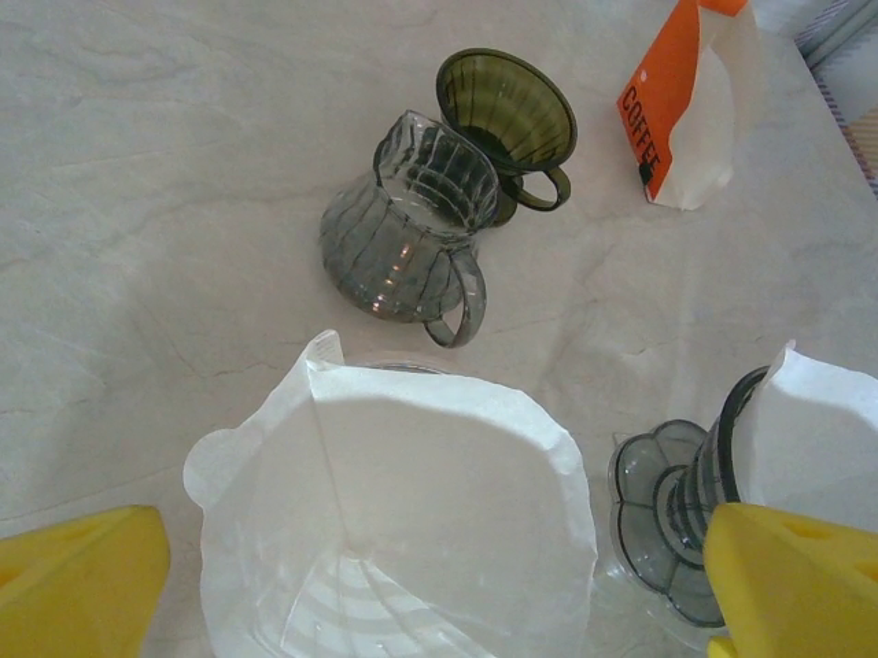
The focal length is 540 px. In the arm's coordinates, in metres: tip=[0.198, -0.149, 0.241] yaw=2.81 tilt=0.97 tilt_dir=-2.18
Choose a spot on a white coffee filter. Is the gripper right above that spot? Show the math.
White coffee filter: at (412, 507)
Spot straight below the gripper: (322, 565)
Gap right in the picture ≈ 0.030 m
Gap up in the picture ≈ 0.019 m
Picture right, in the arm's axes = (cos(yaw), sin(yaw)) = (cos(2.81), sin(2.81)) = (-0.946, 0.326)
Picture up, in the arm's axes = (-sin(yaw), cos(yaw)) = (-0.326, -0.946)
Move = gap right · picture right + gap up · picture up = 0.030 · (-0.946, 0.326) + 0.019 · (-0.326, -0.946) = (-0.035, -0.008) m
New position = tip + move = (0.198, -0.149) + (-0.035, -0.008) = (0.163, -0.157) m
Distance to move = √((-0.035)² + (-0.008)²) = 0.036 m
Lined up (within 0.02 m)? 0.036 ≥ 0.02, so no
